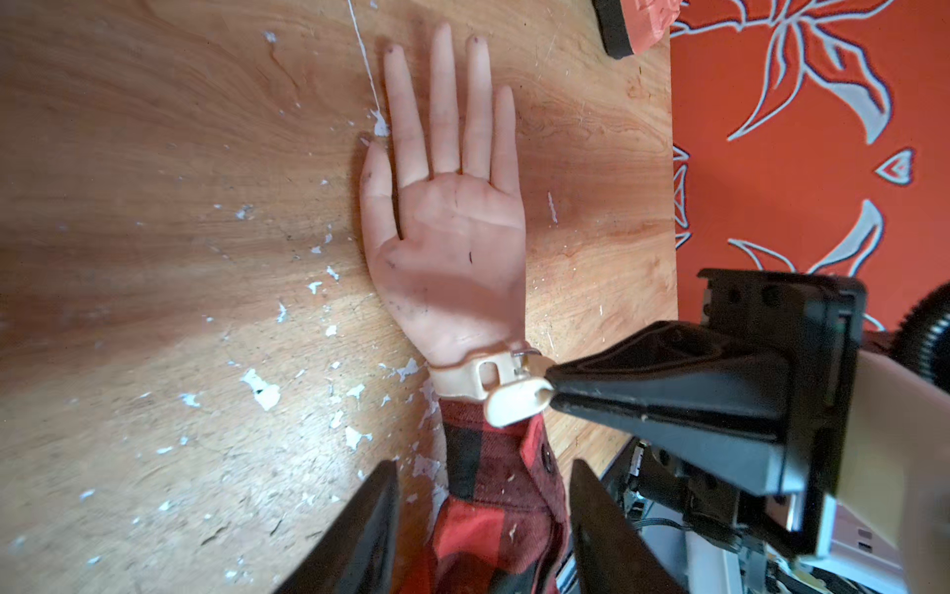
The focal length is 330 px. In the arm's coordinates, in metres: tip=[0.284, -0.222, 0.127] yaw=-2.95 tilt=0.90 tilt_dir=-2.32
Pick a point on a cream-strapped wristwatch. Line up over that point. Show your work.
Cream-strapped wristwatch: at (478, 377)
Spot straight below the gripper: (330, 394)
Error right in the image ~ 0.052 m
Error up in the image ~ 0.009 m
Image right, in the arm's axes = (cos(yaw), sin(yaw)) = (cos(-2.95), sin(-2.95)) = (-0.982, -0.190)
Image up, in the arm's axes = (-sin(yaw), cos(yaw)) = (0.190, -0.982)
Move = error right * image right + error up * image up = 0.052 * (-0.982, -0.190) + 0.009 * (0.190, -0.982) = (-0.049, -0.019) m
New position = tip + move = (0.284, -0.222) + (-0.049, -0.019) = (0.235, -0.241) m
Length of the move = sqrt((-0.049)**2 + (-0.019)**2) = 0.053 m
Lined up before the move (within 0.02 m)? 0.053 >= 0.02, so no
